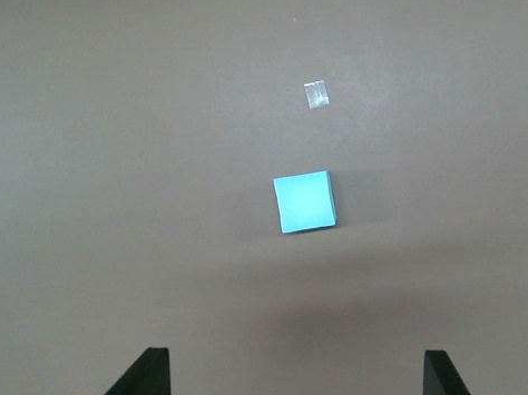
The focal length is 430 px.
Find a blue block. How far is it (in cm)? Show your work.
Location: (305, 200)
Opposite edges: (278, 206), (332, 197)
Span in the image = sqrt((332 - 278)^2 + (206 - 197)^2) = 55 px
Real span: about 6.1 cm
Depth = focal length * real span / span in the image = 430 * 6.1 / 55 = 47.7 cm
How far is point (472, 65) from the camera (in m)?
0.510
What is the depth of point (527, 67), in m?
0.508
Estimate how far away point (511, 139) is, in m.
0.516
